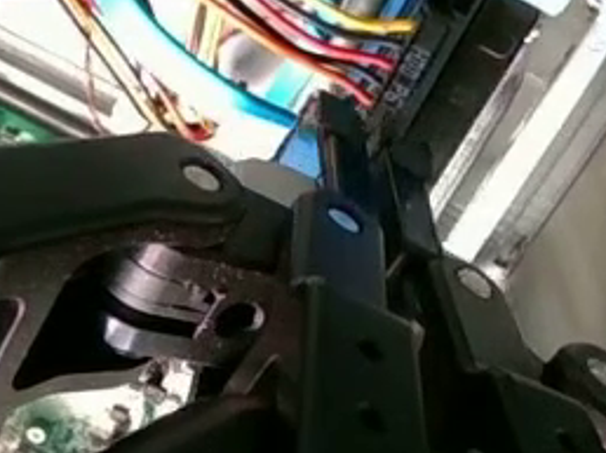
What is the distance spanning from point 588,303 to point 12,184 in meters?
0.209

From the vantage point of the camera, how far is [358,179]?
140mm

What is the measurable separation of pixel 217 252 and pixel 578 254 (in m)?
0.205

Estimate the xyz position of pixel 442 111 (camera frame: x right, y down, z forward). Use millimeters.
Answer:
(26, -21, 174)

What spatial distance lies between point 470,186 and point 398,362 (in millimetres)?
94

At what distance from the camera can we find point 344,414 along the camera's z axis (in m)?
0.082

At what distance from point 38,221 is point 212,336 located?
0.030 m

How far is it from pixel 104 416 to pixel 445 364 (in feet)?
0.931

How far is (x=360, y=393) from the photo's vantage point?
8.6 centimetres

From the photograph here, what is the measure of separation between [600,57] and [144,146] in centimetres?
9.2

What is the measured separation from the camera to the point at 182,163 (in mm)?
114

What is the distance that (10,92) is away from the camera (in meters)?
0.331

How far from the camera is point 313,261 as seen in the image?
0.112 m

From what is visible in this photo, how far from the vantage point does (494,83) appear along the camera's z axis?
170mm

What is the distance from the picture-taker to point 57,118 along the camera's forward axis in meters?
0.333

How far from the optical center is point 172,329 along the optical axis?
0.111 meters

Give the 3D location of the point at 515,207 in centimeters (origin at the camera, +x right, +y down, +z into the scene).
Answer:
(7.7, -0.7, 33.8)

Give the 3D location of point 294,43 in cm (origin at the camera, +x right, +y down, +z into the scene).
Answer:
(-0.1, -3.2, 16.4)
